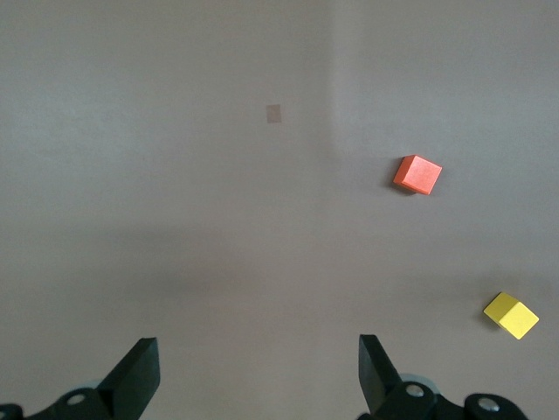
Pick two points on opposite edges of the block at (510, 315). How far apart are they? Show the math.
Real size ≈ 5.1 cm
Opposite edges: (501, 326), (521, 303)
Size in pixels = √((521 - 501)² + (326 - 303)²) = 30 px
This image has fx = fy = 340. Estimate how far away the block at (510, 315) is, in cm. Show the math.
Distance from the camera = focal length × real size / size in pixels = 340 × 5.1 / 30 = 57.8 cm
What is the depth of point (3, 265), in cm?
60.6
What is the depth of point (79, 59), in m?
0.561
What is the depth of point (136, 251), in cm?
60.2
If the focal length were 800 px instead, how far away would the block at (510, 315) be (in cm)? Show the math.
Distance from the camera = focal length × real size / size in pixels = 800 × 5.1 / 30 = 136.0 cm
